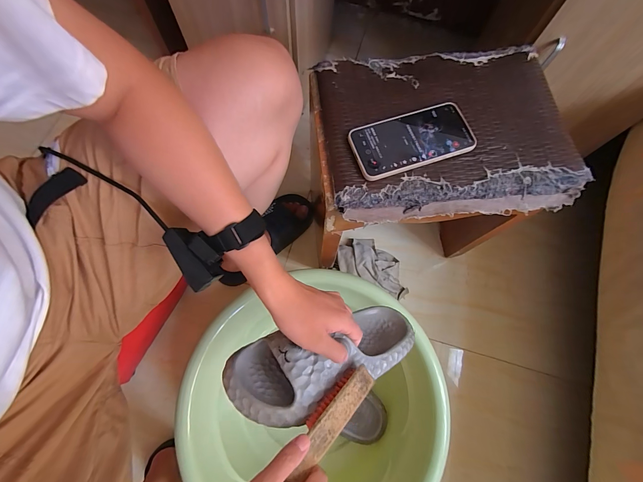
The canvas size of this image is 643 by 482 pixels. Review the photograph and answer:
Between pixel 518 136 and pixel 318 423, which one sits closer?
pixel 318 423

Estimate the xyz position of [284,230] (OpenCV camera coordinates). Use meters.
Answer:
(-0.098, -0.029, 0.785)

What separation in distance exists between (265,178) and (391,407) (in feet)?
1.894

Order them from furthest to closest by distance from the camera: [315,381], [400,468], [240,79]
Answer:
1. [400,468]
2. [315,381]
3. [240,79]

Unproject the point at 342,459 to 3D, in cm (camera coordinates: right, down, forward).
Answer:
(4.4, 46.3, 62.6)

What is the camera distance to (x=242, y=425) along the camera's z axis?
0.551 m

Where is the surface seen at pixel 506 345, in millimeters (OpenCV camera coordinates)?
(468, 263, 746)

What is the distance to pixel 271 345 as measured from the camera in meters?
0.371

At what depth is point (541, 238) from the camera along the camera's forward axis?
0.813 metres

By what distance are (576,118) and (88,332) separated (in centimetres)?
96.6

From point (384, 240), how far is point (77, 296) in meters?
0.663

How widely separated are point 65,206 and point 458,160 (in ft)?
1.617

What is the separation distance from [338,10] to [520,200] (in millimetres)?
1175

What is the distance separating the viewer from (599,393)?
0.564 metres

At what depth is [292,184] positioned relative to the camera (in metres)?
0.879

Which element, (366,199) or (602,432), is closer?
(366,199)

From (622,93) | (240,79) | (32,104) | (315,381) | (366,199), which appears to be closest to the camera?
(32,104)

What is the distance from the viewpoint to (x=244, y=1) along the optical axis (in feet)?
2.086

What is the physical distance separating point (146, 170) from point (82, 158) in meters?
0.109

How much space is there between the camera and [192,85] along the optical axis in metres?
0.318

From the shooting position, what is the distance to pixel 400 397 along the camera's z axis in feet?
2.211

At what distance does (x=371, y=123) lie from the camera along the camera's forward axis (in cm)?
41.4
